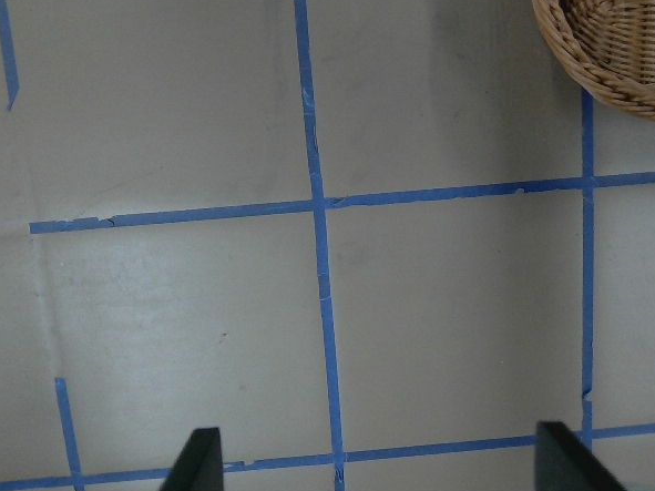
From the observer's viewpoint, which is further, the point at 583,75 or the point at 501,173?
the point at 501,173

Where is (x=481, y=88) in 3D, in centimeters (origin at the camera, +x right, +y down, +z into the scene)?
(12.9, -13.2, 43.1)

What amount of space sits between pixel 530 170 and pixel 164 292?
13.18 inches

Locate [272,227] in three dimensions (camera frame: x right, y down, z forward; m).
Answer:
(-0.048, -0.015, 0.447)

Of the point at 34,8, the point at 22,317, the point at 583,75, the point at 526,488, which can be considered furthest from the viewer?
the point at 526,488

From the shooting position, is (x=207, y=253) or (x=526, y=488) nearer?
(x=207, y=253)

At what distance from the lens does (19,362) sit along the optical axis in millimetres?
464

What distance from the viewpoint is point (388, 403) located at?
0.47 metres

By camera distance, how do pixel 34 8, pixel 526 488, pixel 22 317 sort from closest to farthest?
pixel 34 8 < pixel 22 317 < pixel 526 488

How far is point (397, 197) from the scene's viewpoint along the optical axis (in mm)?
444

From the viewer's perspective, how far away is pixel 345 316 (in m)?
0.46

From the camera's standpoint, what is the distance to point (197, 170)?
439 millimetres

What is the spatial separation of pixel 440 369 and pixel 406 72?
10.34 inches

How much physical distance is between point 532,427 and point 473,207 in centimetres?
21.6

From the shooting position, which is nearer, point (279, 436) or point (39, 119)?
point (39, 119)

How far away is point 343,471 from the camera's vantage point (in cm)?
48.2

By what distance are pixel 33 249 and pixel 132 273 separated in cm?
8.6

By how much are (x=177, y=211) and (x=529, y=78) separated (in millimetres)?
317

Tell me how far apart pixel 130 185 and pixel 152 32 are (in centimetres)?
12.6

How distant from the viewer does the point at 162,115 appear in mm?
432

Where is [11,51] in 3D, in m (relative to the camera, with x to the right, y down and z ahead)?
(-0.258, -0.158, 0.424)

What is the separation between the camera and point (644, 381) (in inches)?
18.58

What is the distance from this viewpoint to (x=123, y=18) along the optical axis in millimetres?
421
